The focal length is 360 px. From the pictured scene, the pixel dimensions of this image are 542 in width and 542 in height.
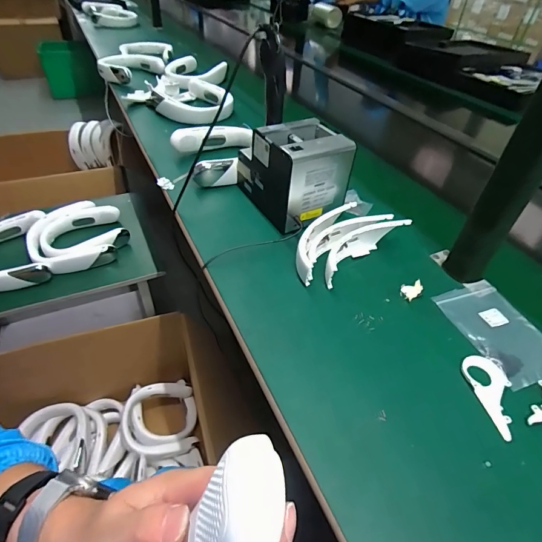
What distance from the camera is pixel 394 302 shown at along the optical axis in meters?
0.524

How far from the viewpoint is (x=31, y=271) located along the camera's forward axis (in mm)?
816

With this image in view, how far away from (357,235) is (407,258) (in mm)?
92

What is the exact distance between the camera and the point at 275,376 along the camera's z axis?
467 mm

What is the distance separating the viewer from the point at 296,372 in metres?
0.468

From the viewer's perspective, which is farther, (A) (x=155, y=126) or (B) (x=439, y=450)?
(A) (x=155, y=126)

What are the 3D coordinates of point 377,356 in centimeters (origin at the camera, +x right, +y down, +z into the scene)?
(13.5, 10.8, 46.5)

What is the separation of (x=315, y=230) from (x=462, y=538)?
402 millimetres

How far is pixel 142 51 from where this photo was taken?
53.14 inches

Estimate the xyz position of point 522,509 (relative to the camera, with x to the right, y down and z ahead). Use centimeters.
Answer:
(23.4, 22.2, 35.5)

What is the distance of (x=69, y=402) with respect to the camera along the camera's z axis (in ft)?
3.385

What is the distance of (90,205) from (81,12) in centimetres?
162.1

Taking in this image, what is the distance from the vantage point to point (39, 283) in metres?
0.844

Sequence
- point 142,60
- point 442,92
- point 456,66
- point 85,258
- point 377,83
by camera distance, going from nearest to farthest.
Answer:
point 85,258 → point 142,60 → point 456,66 → point 442,92 → point 377,83

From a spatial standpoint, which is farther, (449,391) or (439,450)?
(449,391)

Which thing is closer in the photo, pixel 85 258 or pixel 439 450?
pixel 439 450

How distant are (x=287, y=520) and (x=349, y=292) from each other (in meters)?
0.379

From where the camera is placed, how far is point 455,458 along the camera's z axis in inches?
15.19

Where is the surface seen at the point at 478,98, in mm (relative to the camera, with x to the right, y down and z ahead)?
(846, -709, 1446)

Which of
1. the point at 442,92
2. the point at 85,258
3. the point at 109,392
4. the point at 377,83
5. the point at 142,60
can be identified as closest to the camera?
the point at 85,258

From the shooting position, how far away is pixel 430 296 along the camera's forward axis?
1.758 ft

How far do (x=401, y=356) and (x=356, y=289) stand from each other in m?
0.114

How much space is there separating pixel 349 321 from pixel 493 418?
0.188m
